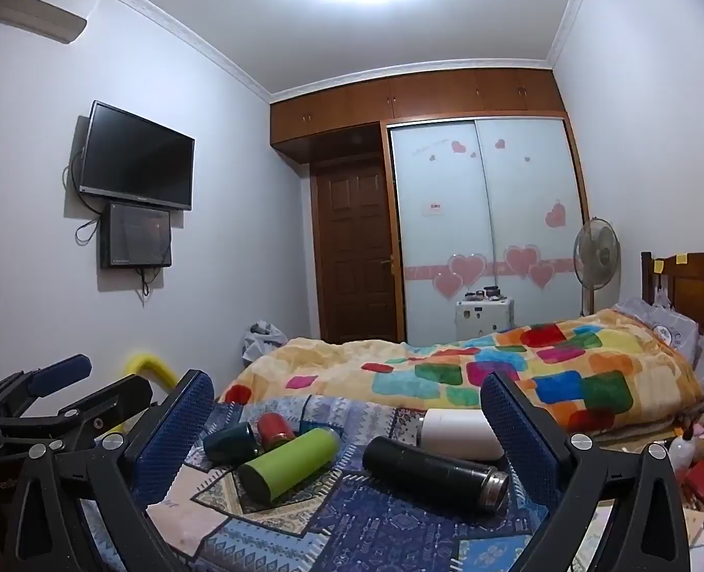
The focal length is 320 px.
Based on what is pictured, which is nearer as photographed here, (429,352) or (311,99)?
(429,352)

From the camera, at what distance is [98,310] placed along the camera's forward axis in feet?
3.391

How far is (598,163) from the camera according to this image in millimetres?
1538

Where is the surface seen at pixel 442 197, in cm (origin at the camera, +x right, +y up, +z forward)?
(67.4, 65.5, 222.0)

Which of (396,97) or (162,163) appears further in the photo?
(396,97)

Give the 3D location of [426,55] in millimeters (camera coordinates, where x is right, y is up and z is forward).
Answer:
(594, 1822, 1973)

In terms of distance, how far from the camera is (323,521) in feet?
1.030

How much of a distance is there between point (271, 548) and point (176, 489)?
0.657 feet

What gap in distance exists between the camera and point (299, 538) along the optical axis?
0.280 meters

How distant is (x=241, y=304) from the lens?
2.085 meters

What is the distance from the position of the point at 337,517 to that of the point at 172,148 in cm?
173.3

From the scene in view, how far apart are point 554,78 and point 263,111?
2555mm

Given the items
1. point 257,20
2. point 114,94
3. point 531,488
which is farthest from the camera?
point 257,20

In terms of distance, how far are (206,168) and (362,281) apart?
1795 mm

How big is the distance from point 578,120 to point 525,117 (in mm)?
436

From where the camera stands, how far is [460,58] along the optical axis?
1.974 meters

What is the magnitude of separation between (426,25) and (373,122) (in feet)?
3.031

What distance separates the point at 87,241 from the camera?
3.237 ft

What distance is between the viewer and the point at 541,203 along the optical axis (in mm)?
1976

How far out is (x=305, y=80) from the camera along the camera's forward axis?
2302 millimetres

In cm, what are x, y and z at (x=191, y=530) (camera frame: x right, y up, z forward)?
(-20.0, -30.7, 27.0)

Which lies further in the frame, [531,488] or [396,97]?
[396,97]

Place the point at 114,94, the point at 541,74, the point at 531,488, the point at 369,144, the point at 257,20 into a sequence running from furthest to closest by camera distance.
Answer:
the point at 369,144, the point at 541,74, the point at 257,20, the point at 114,94, the point at 531,488
